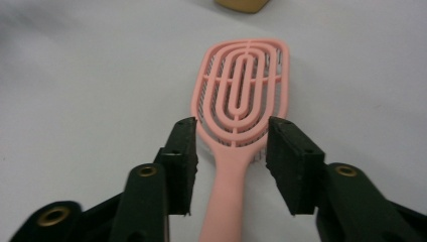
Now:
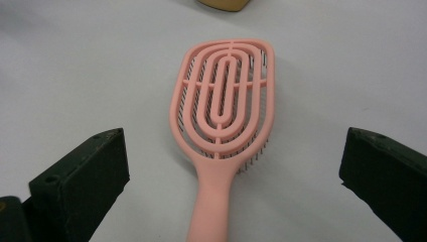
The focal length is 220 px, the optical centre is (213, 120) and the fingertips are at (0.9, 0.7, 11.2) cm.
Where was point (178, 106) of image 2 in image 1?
[199, 99]
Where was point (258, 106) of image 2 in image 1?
[273, 100]
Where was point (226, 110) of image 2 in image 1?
[242, 103]
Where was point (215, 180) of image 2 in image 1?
[232, 166]
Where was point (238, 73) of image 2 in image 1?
[254, 70]
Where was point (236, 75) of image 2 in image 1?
[252, 71]
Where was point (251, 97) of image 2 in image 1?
[266, 92]
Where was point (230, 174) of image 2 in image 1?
[245, 161]
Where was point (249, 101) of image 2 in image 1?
[264, 95]
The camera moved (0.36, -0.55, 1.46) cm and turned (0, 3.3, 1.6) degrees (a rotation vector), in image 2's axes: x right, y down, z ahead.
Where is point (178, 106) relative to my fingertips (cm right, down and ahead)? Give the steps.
Same point in image 1: (199, 99)
Lens distortion: small
With the camera's turn undone = (199, 99) rotated by (0, -3.3, -1.6) degrees = (186, 99)
Shift in x = 186 − 178 = 8 px, too small to triangulate
Depth by eye ≈ 16.3 cm
Right of the camera = (x − centre x) × depth / focal length = (178 − 213) × 16.3 / 220 = -2.6 cm
Down from the camera = (y − centre y) × depth / focal length = (106 − 120) × 16.3 / 220 = -1.0 cm
Offset = (right, down, depth) − fingertips = (-2.6, -1.0, 16.3) − (0.9, 0.7, 11.2) = (-3.5, -1.7, 5.1) cm
Would the fingertips close on that exact spot? no
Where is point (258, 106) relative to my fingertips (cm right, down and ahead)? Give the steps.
Same point in image 1: (273, 100)
Lens distortion: small
With the camera's turn undone = (273, 100) rotated by (0, -3.3, -1.6) degrees = (259, 99)
Shift in y = 99 − 106 = -7 px, too small to triangulate
Depth by eye ≈ 14.5 cm
Right of the camera = (x − centre x) × depth / focal length = (258 − 213) × 14.5 / 220 = 3.0 cm
Down from the camera = (y − centre y) × depth / focal length = (106 − 120) × 14.5 / 220 = -0.9 cm
Offset = (right, down, depth) − fingertips = (3.0, -0.9, 14.5) − (0.9, 0.7, 11.2) = (2.1, -1.6, 3.3) cm
Would the fingertips close on that exact spot? no
